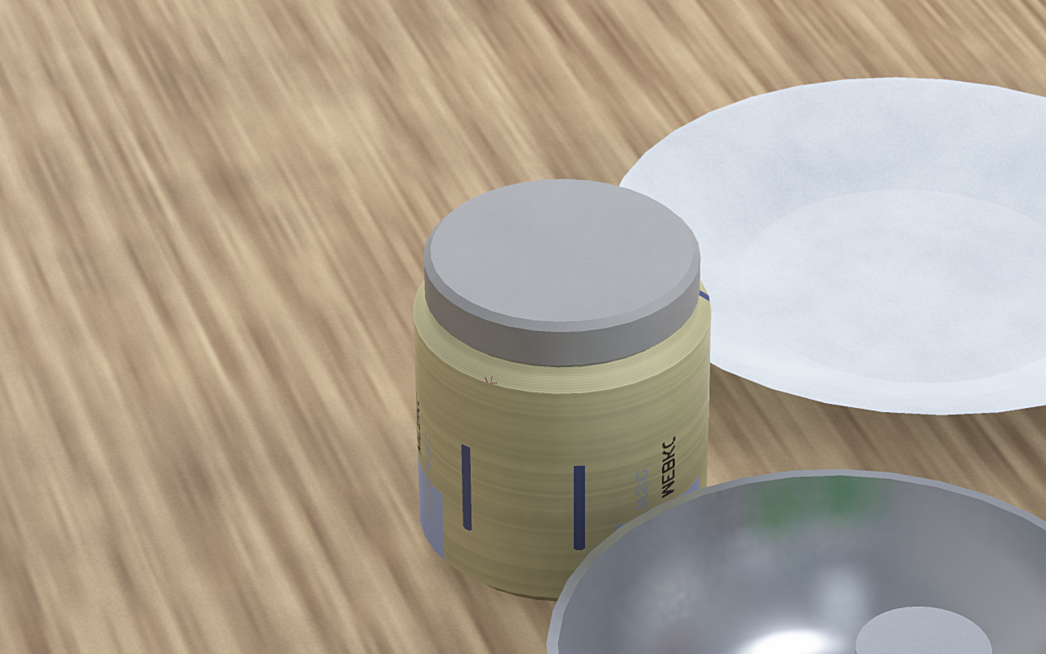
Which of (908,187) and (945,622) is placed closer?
(945,622)

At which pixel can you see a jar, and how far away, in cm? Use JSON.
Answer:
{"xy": [556, 377], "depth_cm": 99.0}

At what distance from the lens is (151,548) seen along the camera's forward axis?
3.475ft

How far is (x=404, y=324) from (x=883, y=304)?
0.15m

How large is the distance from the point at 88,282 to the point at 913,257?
0.875ft

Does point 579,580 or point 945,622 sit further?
point 579,580

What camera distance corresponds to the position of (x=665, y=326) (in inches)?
39.21

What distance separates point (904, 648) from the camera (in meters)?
0.80

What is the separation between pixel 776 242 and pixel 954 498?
200mm

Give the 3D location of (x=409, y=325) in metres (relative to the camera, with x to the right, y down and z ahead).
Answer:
(-0.036, 0.000, 1.154)

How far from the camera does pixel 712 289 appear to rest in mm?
1156

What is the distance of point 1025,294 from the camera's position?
1.16 m

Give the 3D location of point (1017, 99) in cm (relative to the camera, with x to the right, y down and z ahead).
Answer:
(16.6, -7.7, 122.5)

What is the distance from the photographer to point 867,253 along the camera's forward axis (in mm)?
1180

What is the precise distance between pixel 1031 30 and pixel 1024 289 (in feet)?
0.58

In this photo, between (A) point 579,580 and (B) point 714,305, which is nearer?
(A) point 579,580

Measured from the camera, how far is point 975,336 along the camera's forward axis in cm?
113.9

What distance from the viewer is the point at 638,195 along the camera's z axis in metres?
1.03
